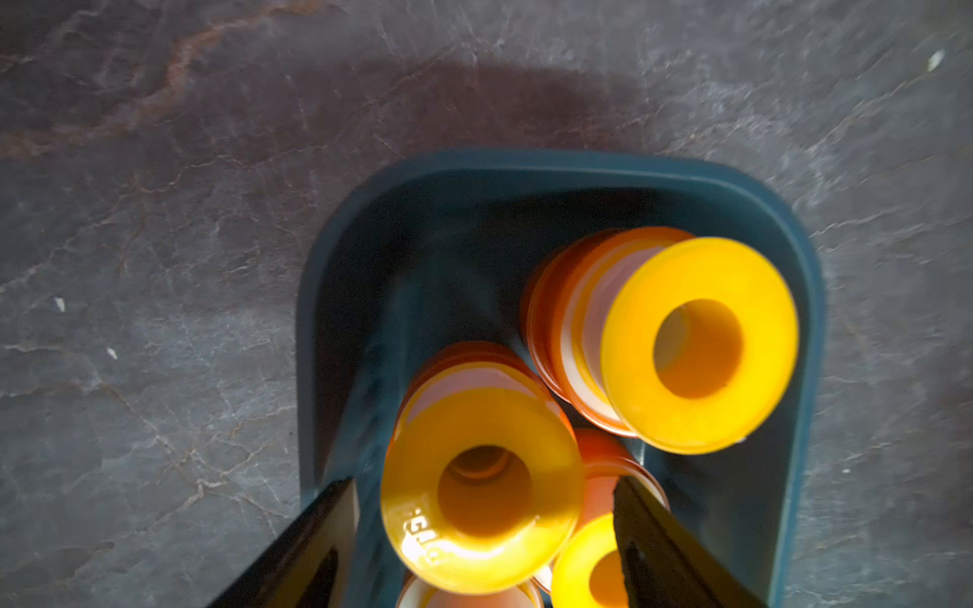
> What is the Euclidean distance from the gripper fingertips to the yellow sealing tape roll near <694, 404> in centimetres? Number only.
7
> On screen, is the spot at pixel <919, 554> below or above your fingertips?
below
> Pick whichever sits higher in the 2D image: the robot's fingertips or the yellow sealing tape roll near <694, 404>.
the yellow sealing tape roll near <694, 404>
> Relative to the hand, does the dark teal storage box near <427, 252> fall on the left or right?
left
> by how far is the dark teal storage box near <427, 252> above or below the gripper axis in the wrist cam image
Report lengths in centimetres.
4 up
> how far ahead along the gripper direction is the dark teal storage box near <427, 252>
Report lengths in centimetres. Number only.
9
